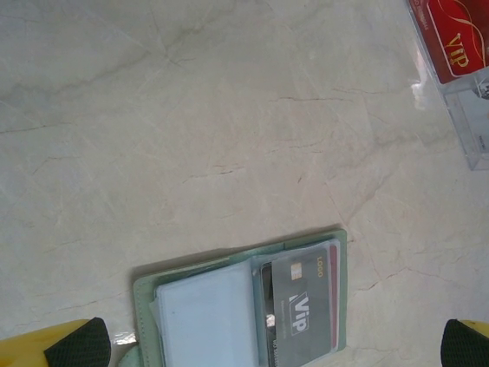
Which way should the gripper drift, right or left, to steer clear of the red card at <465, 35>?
left
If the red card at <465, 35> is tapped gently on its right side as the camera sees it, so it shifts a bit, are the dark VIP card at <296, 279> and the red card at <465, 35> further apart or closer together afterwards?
closer together
